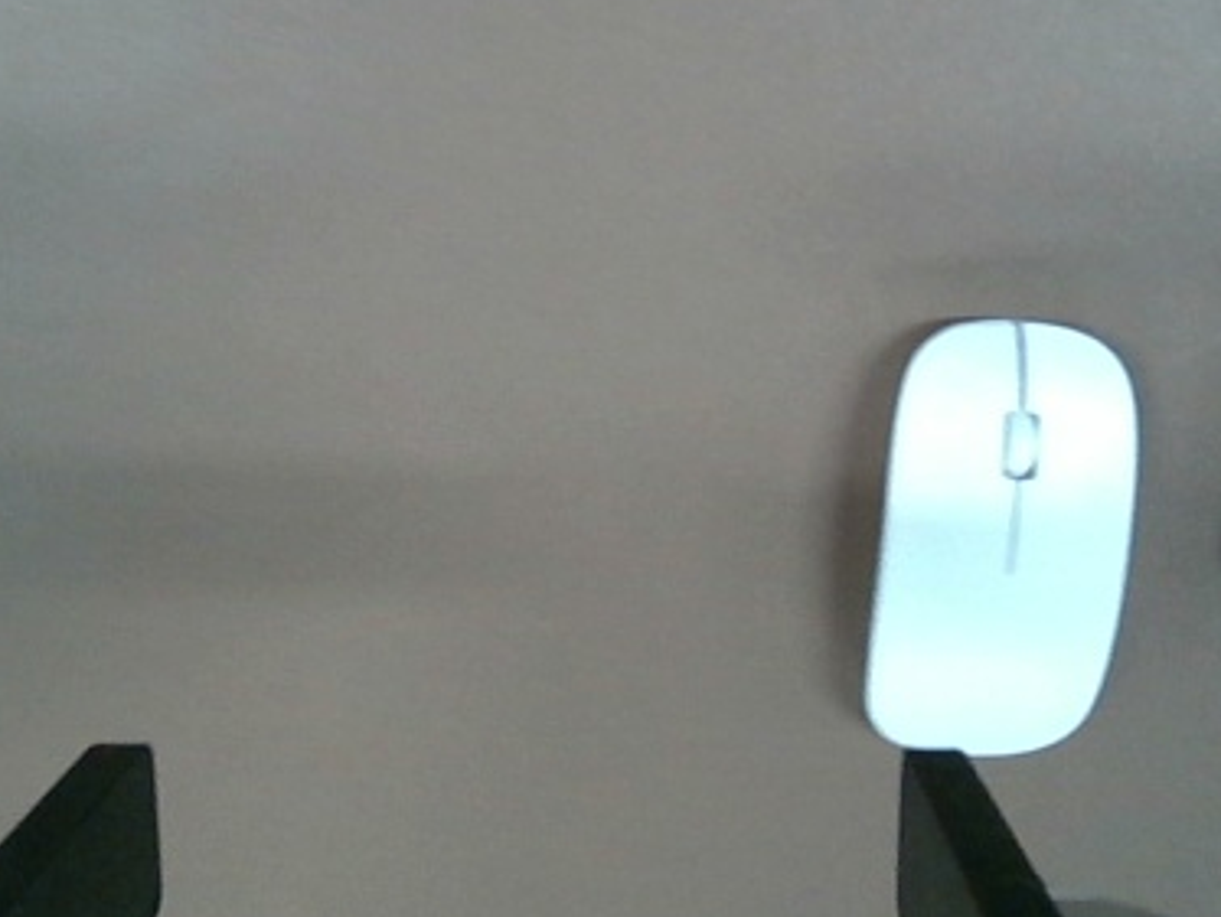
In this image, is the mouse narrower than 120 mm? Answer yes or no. yes
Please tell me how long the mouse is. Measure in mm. 111 mm
